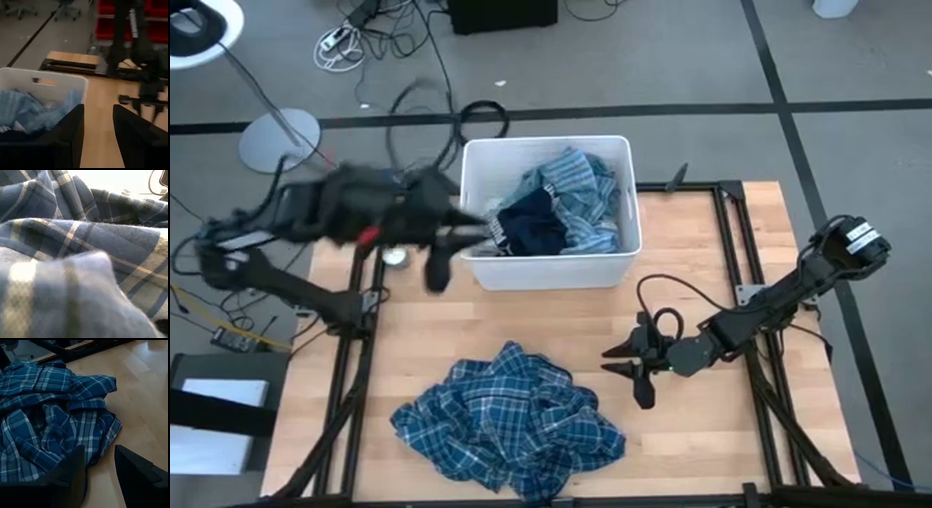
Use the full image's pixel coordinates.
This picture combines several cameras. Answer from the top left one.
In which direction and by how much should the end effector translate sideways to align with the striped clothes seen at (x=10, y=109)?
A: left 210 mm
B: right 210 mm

A

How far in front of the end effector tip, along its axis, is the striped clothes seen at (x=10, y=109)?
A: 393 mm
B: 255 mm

B

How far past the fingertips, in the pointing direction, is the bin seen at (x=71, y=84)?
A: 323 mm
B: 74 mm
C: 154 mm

A

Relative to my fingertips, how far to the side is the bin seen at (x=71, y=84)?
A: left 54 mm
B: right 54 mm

A

